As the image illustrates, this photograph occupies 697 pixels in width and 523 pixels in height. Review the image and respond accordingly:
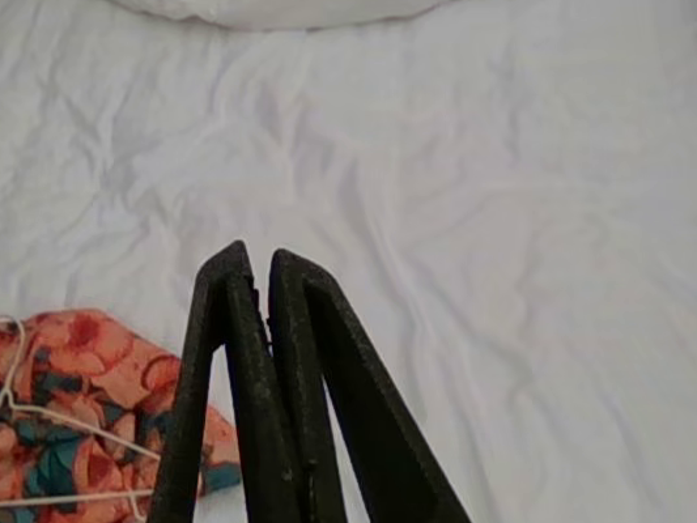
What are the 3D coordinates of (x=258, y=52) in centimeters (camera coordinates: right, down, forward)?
(-12.9, -28.8, 116.7)

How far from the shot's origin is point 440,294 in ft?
2.946

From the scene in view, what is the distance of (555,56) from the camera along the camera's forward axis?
3.603 ft

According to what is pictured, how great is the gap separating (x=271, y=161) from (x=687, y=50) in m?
0.521

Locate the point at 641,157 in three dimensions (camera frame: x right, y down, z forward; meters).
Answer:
(0.315, -0.113, 0.997)

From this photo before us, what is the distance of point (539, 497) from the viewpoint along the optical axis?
30.07 inches

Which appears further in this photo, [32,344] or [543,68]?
[543,68]

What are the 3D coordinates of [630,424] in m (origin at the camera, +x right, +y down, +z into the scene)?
(0.250, 0.149, 0.804)

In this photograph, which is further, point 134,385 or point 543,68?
point 543,68

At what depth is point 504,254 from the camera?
92.3 cm

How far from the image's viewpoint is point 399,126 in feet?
3.455

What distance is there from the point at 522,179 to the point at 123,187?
0.475 metres

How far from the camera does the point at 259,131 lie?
107.4 cm

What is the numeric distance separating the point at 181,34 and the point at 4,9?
319 millimetres

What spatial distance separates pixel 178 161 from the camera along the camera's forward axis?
1051 millimetres

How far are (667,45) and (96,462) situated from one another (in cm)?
84.2

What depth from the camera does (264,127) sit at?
107.6 centimetres

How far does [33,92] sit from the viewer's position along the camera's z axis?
1158 millimetres

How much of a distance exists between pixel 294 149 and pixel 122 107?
0.873 feet

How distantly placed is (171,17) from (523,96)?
51.1cm
